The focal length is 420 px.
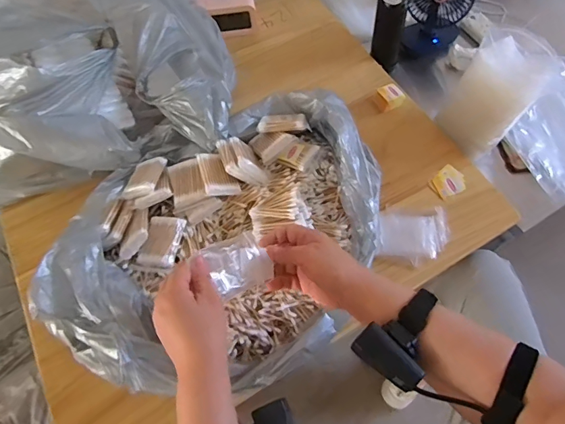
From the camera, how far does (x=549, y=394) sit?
0.36m

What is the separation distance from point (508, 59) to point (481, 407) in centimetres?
56.0

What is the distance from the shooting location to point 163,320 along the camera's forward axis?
0.45 metres

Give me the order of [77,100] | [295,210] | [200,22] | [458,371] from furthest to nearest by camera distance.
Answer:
1. [200,22]
2. [77,100]
3. [295,210]
4. [458,371]

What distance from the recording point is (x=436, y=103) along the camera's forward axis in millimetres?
1001

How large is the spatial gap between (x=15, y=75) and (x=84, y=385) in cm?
46.0

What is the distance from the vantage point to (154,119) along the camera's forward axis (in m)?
0.83

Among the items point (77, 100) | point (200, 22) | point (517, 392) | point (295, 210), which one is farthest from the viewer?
point (200, 22)

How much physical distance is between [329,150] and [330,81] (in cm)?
30.1

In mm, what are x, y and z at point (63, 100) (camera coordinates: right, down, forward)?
(-329, -170, 668)

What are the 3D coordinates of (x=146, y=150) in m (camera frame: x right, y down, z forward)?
(-0.222, -0.102, 0.720)

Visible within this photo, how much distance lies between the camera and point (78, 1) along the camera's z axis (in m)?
0.76

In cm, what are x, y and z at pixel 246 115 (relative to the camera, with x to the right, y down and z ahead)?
(-6.0, -16.6, 72.7)

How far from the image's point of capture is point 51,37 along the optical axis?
68.8cm

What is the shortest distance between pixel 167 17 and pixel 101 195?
0.31 metres

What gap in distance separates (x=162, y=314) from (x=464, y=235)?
0.49m

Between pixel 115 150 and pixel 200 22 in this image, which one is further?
pixel 200 22

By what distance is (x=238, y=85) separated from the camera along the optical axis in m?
0.95

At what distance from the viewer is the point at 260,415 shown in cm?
40.9

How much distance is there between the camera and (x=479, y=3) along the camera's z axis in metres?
1.02

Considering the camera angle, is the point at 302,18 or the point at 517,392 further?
the point at 302,18

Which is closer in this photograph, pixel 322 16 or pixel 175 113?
pixel 175 113

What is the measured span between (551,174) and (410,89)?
37.5 cm
